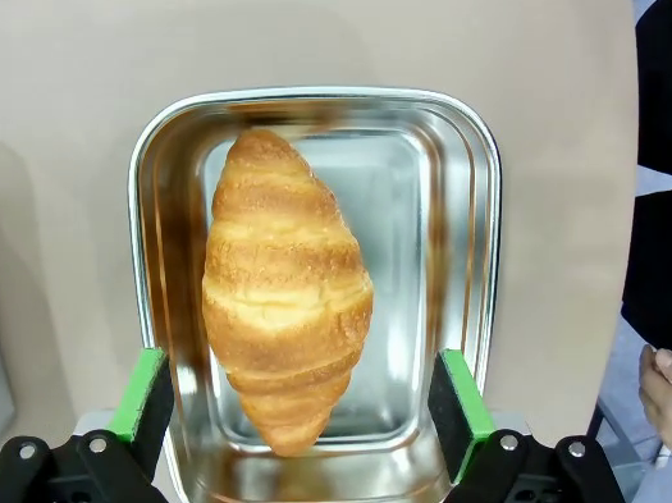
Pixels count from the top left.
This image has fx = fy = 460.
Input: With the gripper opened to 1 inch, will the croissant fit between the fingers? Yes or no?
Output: No.
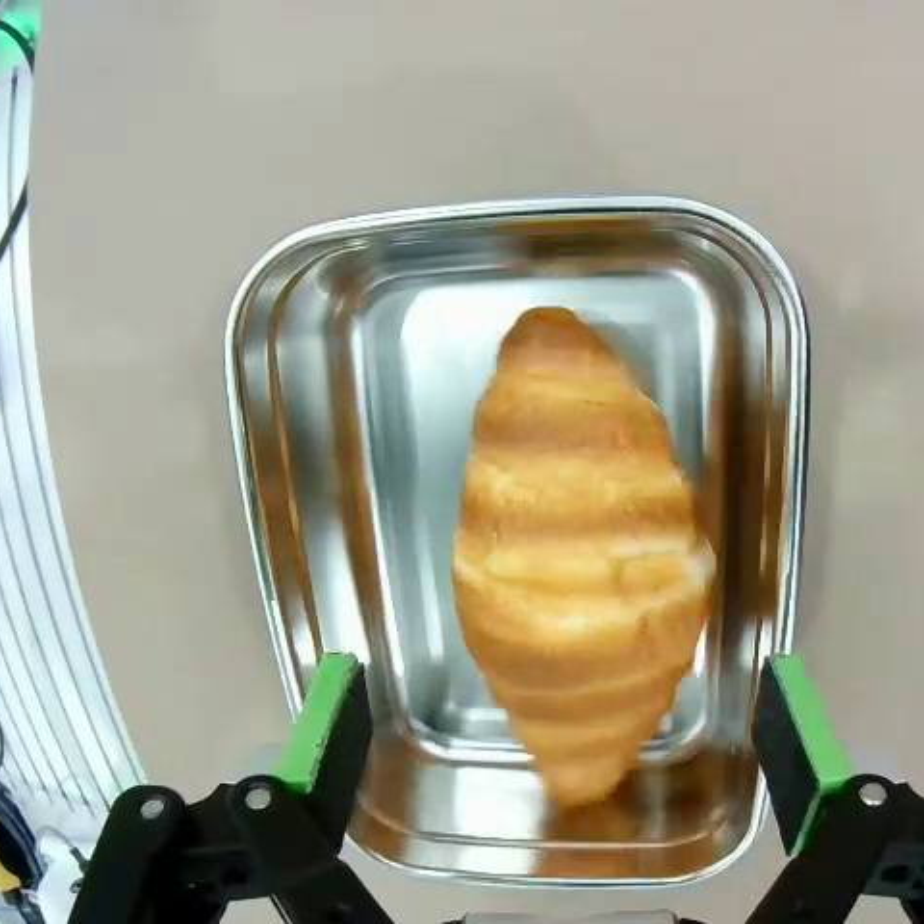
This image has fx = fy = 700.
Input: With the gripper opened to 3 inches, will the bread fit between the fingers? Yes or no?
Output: Yes.
